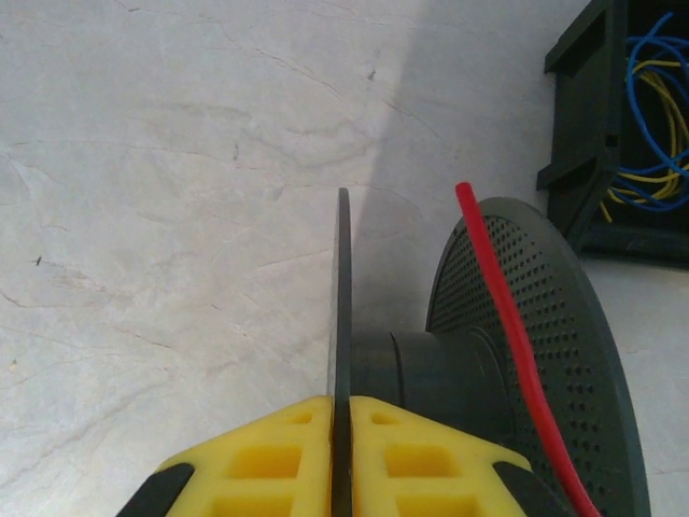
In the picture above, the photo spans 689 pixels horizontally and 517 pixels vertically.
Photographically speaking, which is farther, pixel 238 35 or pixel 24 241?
pixel 238 35

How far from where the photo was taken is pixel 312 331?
0.937ft

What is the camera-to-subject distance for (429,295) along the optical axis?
29.1 cm

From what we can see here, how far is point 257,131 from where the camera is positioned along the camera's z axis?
30.2 centimetres

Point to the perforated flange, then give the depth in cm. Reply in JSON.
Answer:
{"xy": [571, 357], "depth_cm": 11.9}

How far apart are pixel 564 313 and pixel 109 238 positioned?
0.921ft

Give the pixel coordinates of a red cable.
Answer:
[506,324]

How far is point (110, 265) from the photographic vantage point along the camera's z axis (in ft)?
0.942

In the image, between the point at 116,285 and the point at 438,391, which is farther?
the point at 116,285

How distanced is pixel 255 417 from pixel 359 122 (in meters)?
0.216

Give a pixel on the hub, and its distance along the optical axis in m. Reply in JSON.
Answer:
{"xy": [431, 372], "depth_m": 0.168}

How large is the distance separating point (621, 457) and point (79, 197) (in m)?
0.327

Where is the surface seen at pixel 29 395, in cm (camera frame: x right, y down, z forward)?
(-20.3, 8.9, 27.5)

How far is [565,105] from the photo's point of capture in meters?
0.292

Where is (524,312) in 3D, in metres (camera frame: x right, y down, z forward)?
(0.064, 0.018, 0.144)

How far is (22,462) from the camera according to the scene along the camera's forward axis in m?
0.270

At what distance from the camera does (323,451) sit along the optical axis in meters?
0.068

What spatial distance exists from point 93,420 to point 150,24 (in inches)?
11.14

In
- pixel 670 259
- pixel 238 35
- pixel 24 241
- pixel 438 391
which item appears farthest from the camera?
pixel 238 35

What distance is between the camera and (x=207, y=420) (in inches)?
10.89
